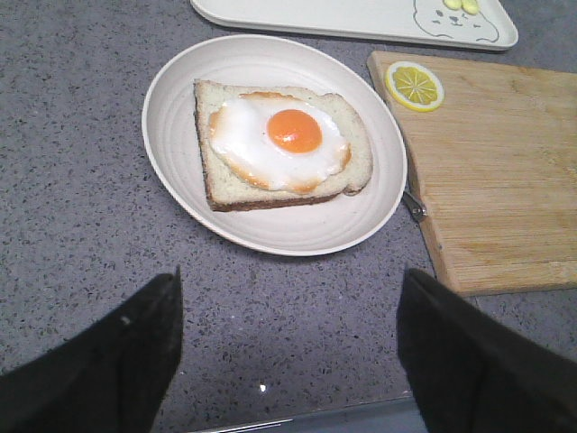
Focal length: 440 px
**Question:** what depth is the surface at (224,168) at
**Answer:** Maybe 30.2 centimeters.

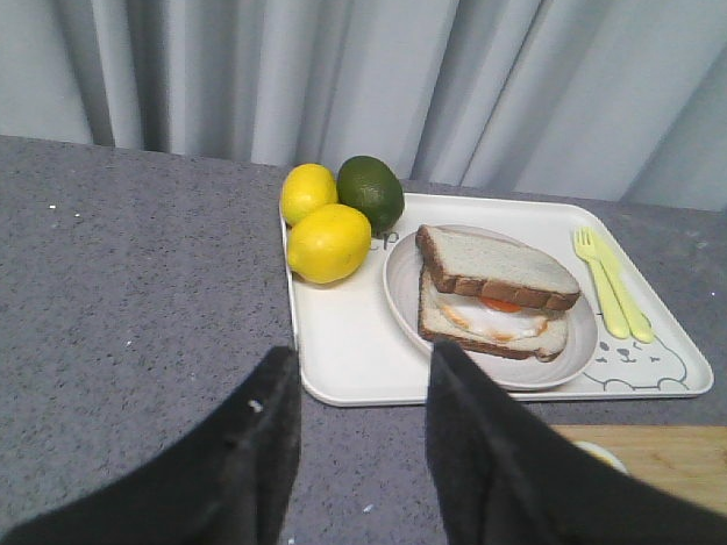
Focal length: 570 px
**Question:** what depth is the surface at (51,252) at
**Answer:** Maybe 47.5 centimeters.

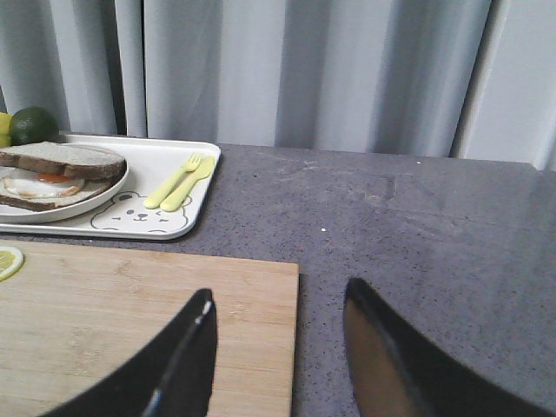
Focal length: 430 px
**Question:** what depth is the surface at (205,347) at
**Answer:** Maybe 9.8 centimeters.

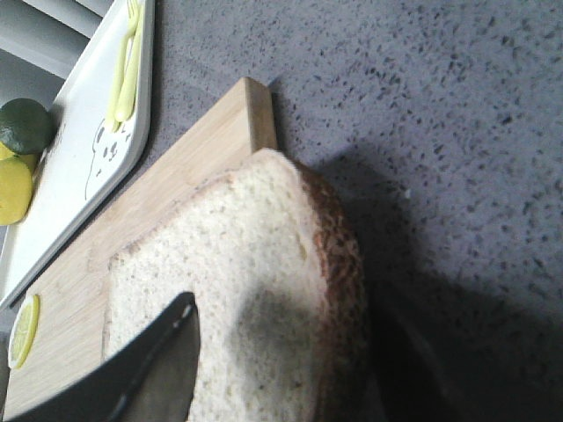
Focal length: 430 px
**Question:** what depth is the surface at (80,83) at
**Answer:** Maybe 54.9 centimeters.

